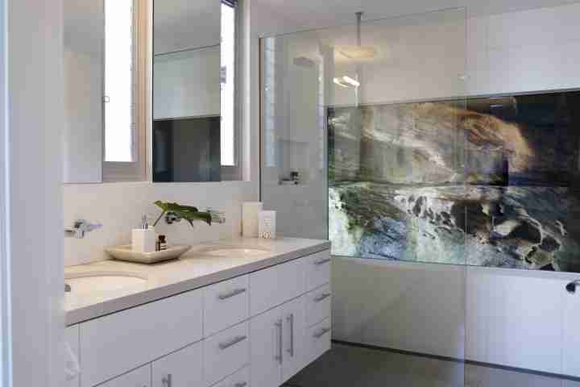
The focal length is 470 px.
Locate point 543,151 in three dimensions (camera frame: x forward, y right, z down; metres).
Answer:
(3.04, 1.64, -0.27)

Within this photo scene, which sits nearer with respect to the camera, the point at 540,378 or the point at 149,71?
the point at 149,71

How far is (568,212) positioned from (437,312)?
1.10m

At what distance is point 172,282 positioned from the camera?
1.52 m

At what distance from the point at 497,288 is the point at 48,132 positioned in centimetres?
316

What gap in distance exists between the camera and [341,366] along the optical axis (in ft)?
9.52

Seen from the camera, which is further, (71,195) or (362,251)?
(362,251)

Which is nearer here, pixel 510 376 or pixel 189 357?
pixel 189 357

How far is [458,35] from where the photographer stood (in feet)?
8.62

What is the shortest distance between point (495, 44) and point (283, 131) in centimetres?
151

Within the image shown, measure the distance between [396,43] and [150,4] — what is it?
1392 mm

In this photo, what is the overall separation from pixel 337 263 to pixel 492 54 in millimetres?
1712

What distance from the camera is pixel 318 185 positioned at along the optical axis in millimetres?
2941

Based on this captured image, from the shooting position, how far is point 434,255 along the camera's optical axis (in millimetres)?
2764

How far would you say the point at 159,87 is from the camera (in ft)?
7.36

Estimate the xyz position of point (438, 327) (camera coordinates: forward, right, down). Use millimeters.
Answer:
(2820, 890, 803)

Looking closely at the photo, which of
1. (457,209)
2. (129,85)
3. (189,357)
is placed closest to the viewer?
(189,357)

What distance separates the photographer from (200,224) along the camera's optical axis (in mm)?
2537

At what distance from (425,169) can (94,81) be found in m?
1.80

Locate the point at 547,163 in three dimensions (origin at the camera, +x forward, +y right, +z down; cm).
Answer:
(304, 166, -20)

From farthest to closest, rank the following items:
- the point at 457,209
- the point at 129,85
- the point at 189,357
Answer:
the point at 457,209, the point at 129,85, the point at 189,357

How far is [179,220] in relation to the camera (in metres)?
2.34

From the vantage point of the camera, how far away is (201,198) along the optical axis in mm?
2553
